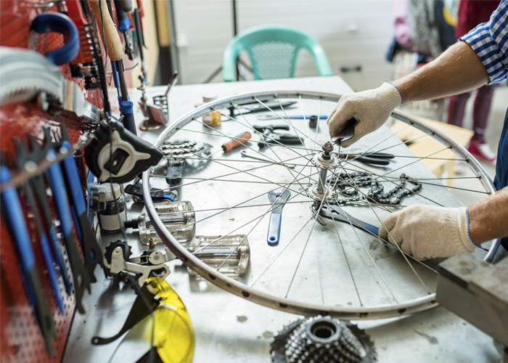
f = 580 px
Which is the more faraway one, the adjustable wrench at column 276, row 215 or the wrench at column 267, row 160?
the wrench
Determine whether the white work glove at column 429, row 231 or the wire cutter at column 369, row 157 is closer to the camera.
The white work glove, by the look of it.
Give me the range from the camera to the bicycle wheel.
Depth: 1012 millimetres.
